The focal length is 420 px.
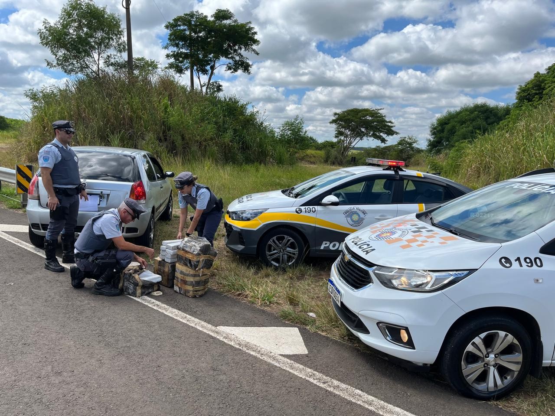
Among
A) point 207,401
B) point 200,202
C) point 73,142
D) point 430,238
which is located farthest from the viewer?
point 73,142

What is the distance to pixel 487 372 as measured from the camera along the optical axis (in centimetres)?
323

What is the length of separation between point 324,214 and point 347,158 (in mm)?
35149

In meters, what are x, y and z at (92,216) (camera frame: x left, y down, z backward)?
(2.53, 0.12, -5.73)

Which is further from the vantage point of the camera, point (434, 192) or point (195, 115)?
point (195, 115)

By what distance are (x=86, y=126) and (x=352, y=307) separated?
48.6ft

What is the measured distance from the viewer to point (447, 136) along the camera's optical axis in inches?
1578

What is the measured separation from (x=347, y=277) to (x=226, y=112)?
1673 centimetres

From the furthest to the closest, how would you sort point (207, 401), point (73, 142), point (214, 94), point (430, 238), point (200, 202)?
point (214, 94), point (73, 142), point (200, 202), point (430, 238), point (207, 401)

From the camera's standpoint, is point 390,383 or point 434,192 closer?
point 390,383

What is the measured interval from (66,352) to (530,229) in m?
3.96

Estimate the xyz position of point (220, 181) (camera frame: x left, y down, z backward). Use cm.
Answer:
(179, -84, -1330)

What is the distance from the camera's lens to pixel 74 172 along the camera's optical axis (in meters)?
5.45

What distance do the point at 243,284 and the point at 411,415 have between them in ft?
9.05

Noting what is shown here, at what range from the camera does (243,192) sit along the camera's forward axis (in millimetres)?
12367

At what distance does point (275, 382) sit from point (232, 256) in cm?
353

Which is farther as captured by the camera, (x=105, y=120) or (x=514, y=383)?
(x=105, y=120)

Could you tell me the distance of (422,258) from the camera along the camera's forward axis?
3330 millimetres

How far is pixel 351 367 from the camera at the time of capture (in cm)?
363

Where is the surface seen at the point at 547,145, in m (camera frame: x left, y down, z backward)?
(-6.30, -1.46, -9.80)

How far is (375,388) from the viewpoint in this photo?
3.33 m

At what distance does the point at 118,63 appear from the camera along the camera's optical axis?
2130 centimetres

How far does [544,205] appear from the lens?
355 cm
